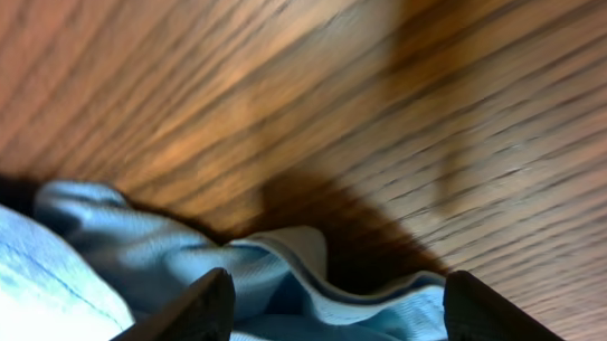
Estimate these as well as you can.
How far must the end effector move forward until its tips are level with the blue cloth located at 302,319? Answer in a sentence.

Along where the gripper points, the separation between its tips and the blue cloth located at 302,319 is 1.3 cm.

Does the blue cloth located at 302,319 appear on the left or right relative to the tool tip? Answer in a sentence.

In this image, the blue cloth located at 302,319 sits on the gripper's left.

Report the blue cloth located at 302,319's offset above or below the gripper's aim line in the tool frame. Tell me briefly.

The gripper should go 2.6 cm down.

